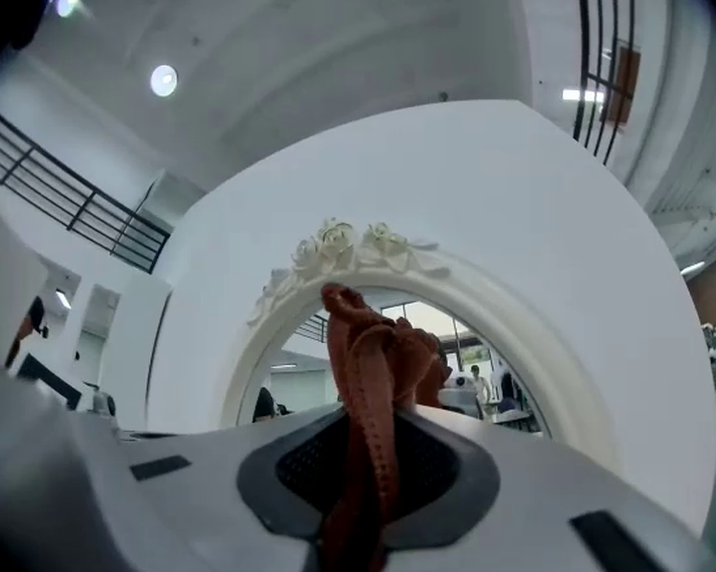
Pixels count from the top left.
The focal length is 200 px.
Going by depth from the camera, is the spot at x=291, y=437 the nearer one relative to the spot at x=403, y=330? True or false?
True
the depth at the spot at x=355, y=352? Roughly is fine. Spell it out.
Nine centimetres
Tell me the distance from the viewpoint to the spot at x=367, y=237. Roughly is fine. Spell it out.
Twenty-three centimetres
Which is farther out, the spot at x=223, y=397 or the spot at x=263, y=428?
The spot at x=223, y=397
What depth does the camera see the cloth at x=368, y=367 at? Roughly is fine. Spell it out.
Eight centimetres
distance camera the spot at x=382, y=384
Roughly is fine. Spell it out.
Eight centimetres
